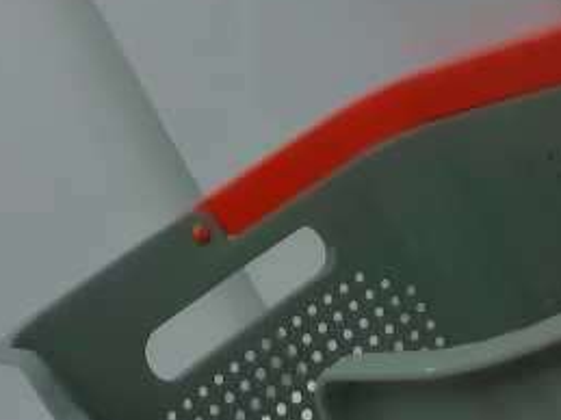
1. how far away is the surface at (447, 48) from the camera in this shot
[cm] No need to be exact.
Approximately 64cm
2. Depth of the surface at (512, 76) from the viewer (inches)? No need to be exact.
Approximately 24in
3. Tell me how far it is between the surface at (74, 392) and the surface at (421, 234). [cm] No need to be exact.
Approximately 20cm
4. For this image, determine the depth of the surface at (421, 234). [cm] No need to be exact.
Approximately 66cm
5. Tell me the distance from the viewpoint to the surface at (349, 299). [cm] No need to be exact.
Approximately 65cm
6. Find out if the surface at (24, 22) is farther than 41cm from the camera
Yep
